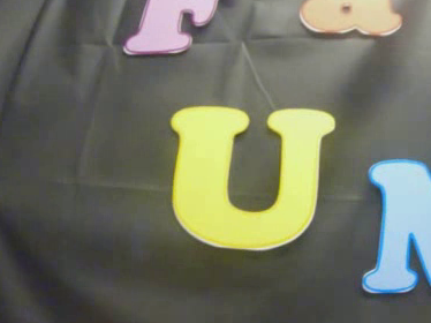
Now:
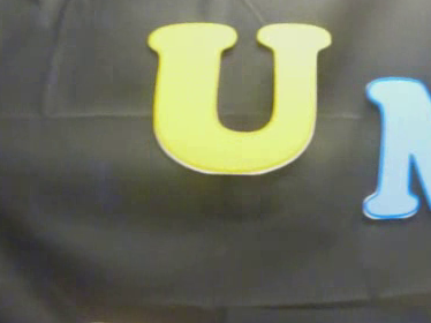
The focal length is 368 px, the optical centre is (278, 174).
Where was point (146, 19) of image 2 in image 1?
[170, 98]
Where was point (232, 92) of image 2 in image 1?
[242, 174]
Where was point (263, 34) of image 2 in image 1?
[272, 119]
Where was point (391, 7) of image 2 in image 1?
[397, 86]
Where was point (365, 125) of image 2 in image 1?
[367, 205]
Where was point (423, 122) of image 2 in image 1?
[424, 203]
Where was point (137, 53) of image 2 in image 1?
[161, 132]
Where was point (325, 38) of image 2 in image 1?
[330, 124]
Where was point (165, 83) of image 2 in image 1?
[183, 163]
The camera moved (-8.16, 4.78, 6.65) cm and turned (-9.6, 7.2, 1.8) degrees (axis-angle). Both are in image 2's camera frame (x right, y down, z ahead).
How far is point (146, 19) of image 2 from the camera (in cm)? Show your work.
Match in image 1: (170, 98)
Lens distortion: too large to triangulate
Depth ≈ 67.3 cm
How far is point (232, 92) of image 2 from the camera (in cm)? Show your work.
Match in image 1: (242, 174)
Lens distortion: too large to triangulate
Depth ≈ 69.3 cm
